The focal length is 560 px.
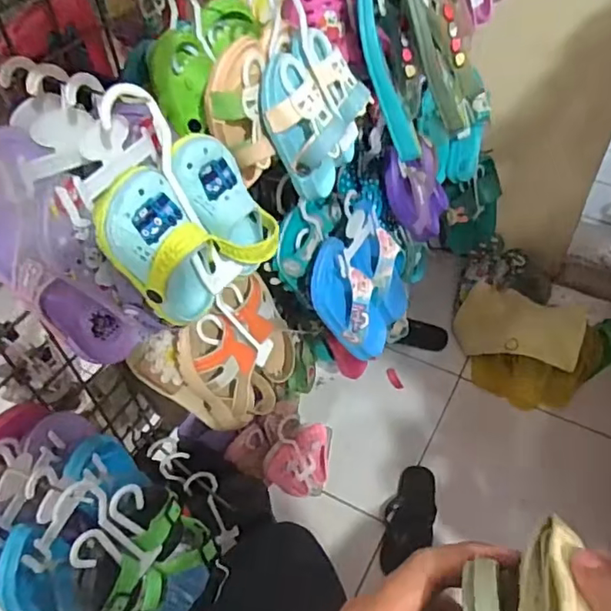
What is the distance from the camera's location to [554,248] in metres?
1.38

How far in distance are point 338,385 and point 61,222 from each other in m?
0.92

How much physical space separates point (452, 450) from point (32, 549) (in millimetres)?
865

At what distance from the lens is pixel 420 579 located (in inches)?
10.07

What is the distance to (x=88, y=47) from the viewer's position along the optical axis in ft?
1.77

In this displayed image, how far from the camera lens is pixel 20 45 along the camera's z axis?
0.48 metres

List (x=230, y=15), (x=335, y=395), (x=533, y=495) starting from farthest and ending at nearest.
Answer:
1. (x=335, y=395)
2. (x=533, y=495)
3. (x=230, y=15)

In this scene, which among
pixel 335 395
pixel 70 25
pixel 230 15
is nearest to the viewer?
pixel 70 25

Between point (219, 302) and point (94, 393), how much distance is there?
0.748ft

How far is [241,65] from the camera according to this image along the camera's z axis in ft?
1.67

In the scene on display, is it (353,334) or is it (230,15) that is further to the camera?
(353,334)

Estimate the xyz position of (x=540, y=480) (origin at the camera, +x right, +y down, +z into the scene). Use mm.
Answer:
(483, 360, 1114)

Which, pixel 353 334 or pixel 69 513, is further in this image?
pixel 353 334

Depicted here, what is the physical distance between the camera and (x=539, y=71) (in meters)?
1.10

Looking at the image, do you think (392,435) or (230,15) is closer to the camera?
(230,15)

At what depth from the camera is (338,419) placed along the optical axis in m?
1.20

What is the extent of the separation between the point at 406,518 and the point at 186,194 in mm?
850

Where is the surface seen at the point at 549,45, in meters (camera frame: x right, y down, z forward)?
(0.454, -0.481, 1.059)

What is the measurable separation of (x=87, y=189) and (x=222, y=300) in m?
0.26

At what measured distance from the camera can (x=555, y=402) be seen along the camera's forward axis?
3.902 ft

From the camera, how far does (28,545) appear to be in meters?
0.49

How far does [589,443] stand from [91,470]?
1.01 meters

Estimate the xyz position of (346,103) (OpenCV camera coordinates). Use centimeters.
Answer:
(4.1, -19.6, 56.2)
